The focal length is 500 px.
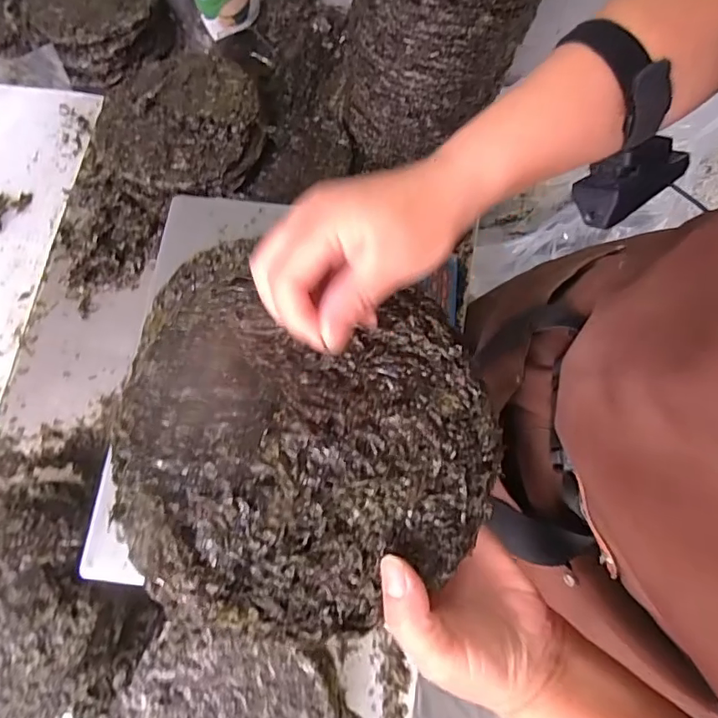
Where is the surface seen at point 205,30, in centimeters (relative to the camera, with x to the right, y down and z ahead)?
(-23.7, -50.6, 69.7)

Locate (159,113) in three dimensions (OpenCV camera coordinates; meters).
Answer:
(-0.270, -0.332, 0.623)

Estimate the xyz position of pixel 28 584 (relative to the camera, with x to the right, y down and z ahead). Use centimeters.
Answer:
(-30.1, 20.1, 47.0)

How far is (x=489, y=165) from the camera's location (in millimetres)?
257

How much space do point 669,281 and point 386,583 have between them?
0.196m

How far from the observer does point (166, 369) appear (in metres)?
0.277

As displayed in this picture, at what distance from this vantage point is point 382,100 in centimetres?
57.8

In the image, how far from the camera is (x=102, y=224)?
656 mm

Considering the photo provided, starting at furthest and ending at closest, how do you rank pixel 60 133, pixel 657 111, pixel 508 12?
pixel 60 133 → pixel 508 12 → pixel 657 111

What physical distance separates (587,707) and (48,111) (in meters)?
0.869

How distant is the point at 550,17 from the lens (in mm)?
727

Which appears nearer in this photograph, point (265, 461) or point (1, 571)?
point (265, 461)

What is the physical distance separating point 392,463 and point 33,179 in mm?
682

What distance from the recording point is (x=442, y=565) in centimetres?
26.1

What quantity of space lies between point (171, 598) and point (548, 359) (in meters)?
0.299

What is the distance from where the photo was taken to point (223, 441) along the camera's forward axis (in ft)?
0.861

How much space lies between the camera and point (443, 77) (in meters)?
0.522

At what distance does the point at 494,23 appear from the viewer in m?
0.464

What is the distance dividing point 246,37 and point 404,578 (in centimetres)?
79.6

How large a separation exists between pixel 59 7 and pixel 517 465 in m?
0.829

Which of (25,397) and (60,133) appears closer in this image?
(25,397)

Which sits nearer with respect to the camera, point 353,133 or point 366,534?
point 366,534

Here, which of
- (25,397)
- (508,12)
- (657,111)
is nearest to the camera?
(657,111)
